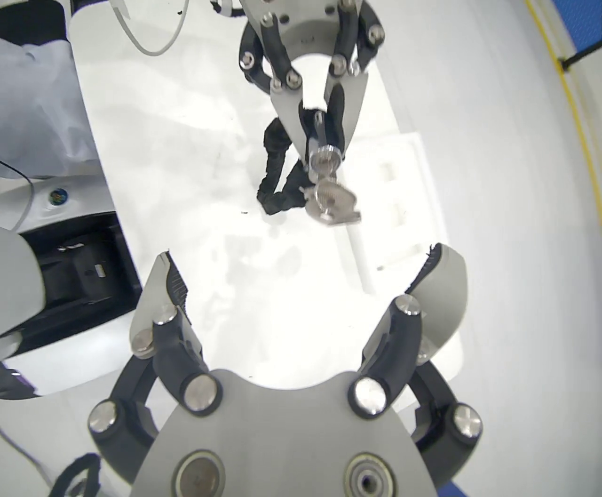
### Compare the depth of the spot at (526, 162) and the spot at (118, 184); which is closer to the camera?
the spot at (118, 184)

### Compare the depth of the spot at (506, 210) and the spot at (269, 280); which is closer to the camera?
the spot at (269, 280)

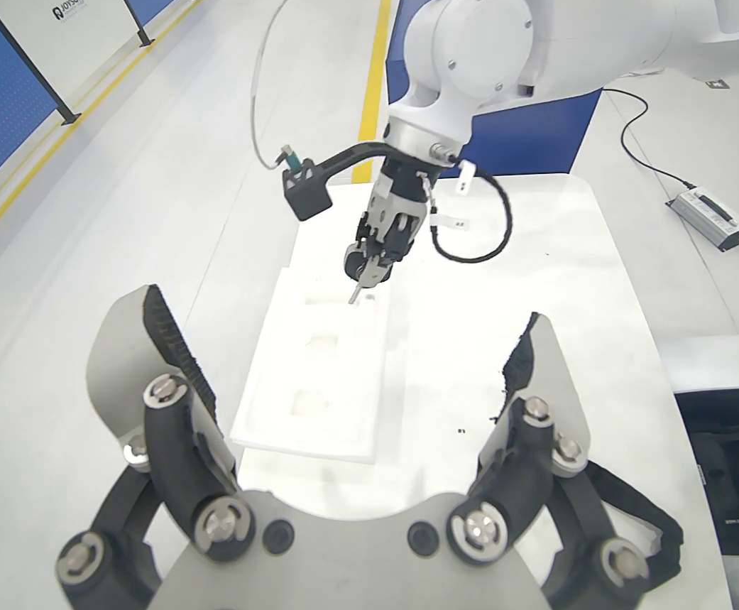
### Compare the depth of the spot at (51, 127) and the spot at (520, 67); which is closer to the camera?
the spot at (520, 67)

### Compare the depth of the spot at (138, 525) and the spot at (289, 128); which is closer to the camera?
the spot at (138, 525)

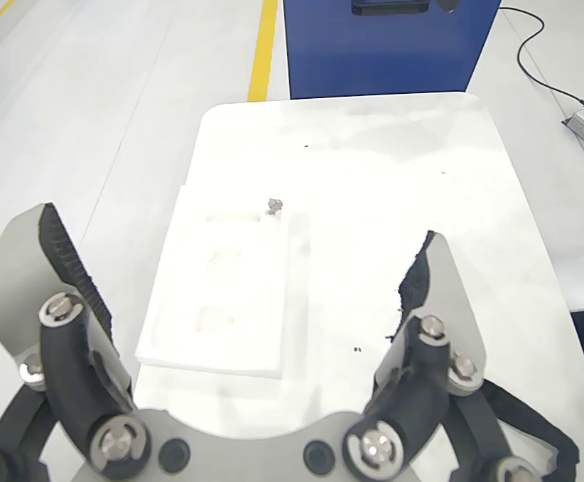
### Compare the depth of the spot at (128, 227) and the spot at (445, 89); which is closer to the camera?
the spot at (445, 89)

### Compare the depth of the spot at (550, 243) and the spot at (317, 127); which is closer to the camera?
the spot at (317, 127)

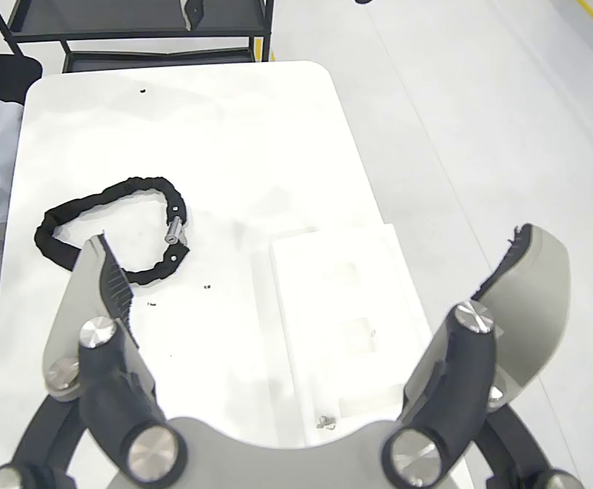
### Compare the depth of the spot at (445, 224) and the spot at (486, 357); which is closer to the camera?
the spot at (486, 357)

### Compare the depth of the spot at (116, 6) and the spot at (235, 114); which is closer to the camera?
the spot at (235, 114)

